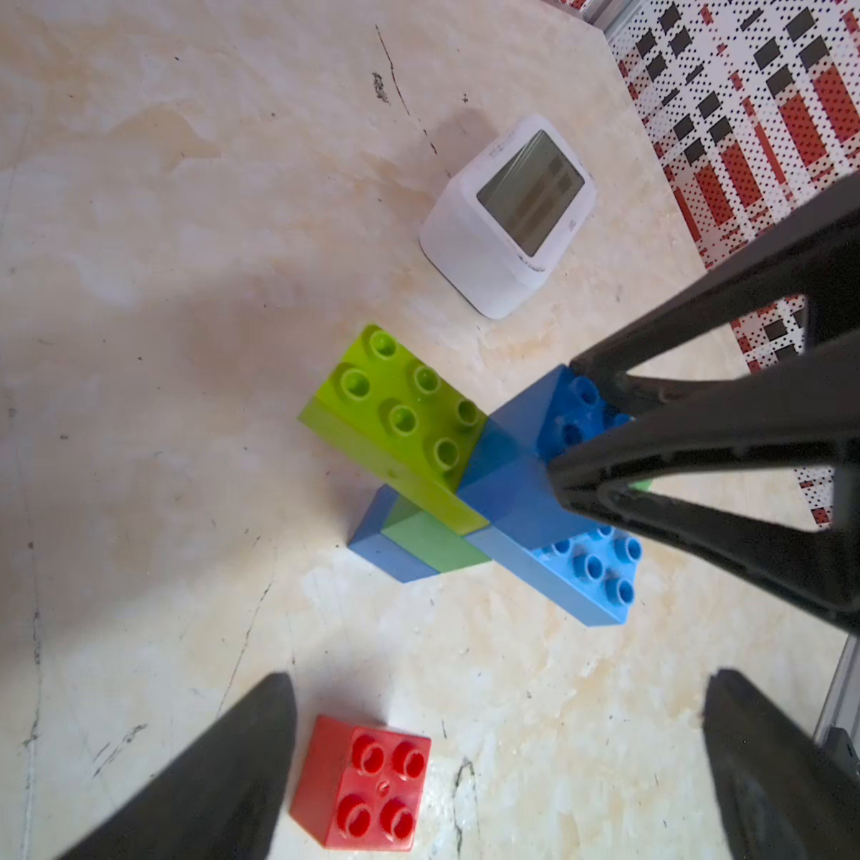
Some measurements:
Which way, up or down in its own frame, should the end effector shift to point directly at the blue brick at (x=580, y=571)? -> down
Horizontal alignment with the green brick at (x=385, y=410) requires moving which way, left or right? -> left
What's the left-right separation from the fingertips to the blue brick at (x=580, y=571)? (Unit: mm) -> right 26 mm
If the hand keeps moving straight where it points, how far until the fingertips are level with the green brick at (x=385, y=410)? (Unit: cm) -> 6.4 cm
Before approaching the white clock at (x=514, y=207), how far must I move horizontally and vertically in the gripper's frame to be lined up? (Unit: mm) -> right 10 mm, up 66 mm
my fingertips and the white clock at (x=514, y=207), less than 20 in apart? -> yes
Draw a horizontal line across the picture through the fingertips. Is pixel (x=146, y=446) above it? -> yes
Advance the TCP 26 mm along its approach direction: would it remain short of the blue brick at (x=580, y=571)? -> yes
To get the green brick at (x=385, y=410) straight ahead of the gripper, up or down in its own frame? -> up
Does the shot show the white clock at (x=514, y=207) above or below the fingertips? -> above
